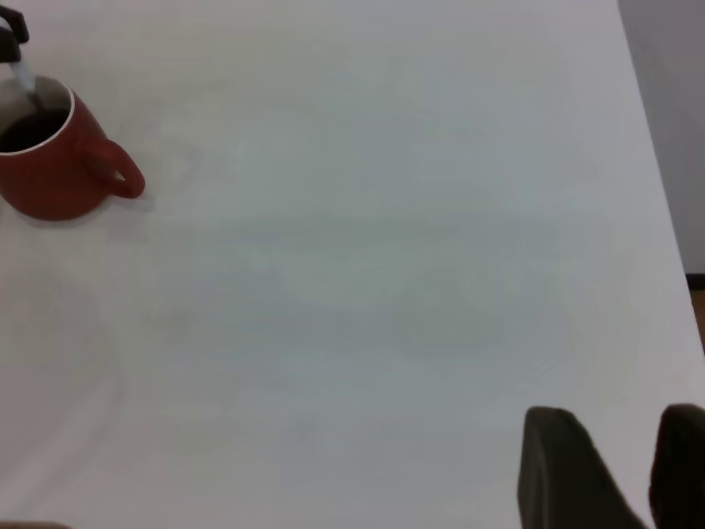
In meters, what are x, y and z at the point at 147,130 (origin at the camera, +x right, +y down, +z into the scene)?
(-0.181, -0.127, 0.610)

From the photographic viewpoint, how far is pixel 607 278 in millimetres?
534

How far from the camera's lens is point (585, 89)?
631 millimetres

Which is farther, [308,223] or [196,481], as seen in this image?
[308,223]

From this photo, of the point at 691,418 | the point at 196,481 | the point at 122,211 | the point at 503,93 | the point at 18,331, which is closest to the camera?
the point at 691,418

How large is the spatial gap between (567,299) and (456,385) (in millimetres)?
116

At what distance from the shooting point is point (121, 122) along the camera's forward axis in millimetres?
615

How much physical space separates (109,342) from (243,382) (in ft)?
0.358

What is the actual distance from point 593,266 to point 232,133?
1.085 ft

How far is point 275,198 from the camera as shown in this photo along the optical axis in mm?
574

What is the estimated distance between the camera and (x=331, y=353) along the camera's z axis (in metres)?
0.505

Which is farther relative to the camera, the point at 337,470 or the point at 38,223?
the point at 38,223

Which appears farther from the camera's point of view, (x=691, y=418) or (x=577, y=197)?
(x=577, y=197)

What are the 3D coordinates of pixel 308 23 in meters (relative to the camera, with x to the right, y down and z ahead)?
(-0.038, -0.248, 0.676)

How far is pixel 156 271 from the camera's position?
0.540 metres

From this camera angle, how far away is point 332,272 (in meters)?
0.539

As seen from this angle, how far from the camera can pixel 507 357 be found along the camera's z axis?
503 mm

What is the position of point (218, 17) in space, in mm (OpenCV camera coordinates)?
(-129, -256, 681)

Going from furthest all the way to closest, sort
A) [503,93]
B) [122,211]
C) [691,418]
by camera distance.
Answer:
[503,93], [122,211], [691,418]

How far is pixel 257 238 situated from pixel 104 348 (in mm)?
146

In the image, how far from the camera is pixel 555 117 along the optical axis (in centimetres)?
61.5

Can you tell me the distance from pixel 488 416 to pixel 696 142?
32.87 inches

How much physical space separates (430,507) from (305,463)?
0.089 m
